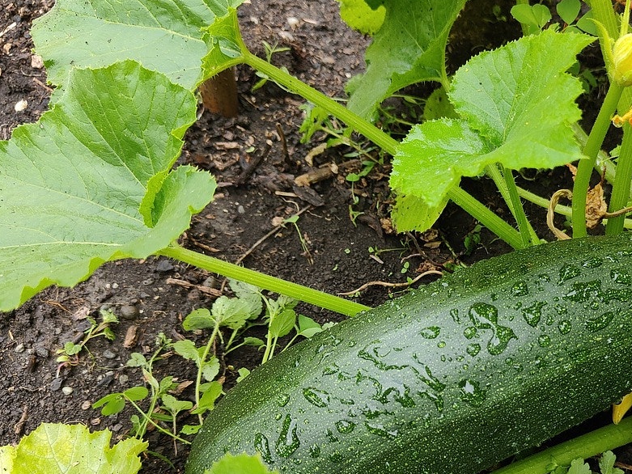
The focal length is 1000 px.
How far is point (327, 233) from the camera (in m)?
0.778
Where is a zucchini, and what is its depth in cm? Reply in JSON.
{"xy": [479, 365], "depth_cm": 59.1}
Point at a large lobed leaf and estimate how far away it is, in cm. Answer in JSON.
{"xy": [494, 124], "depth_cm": 55.5}
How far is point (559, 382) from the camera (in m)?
0.600
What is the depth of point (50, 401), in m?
0.678
